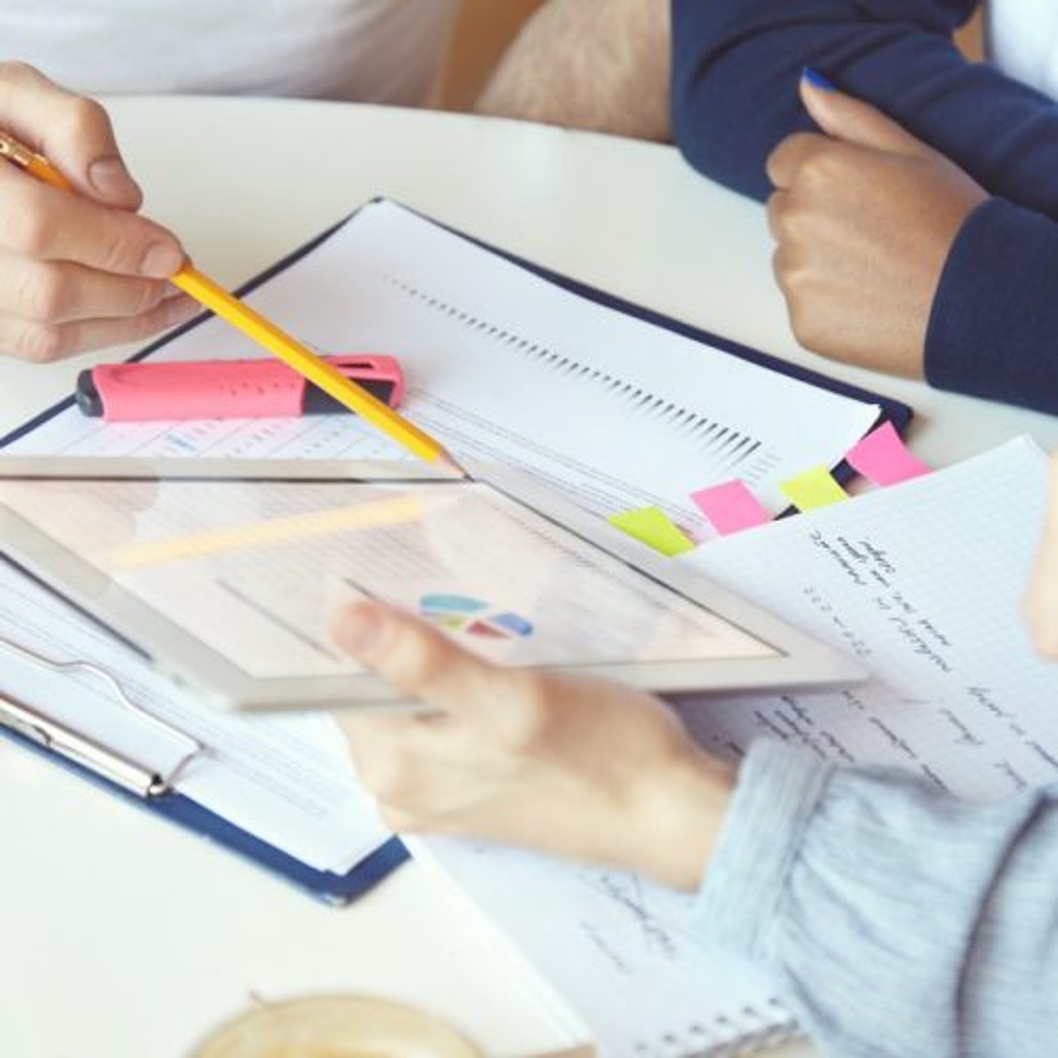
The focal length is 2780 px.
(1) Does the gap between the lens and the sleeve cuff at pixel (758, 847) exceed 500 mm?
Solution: yes
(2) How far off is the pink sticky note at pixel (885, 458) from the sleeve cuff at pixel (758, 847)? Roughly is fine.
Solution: about 240 mm
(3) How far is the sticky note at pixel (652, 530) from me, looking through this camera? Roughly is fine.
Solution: about 968 mm
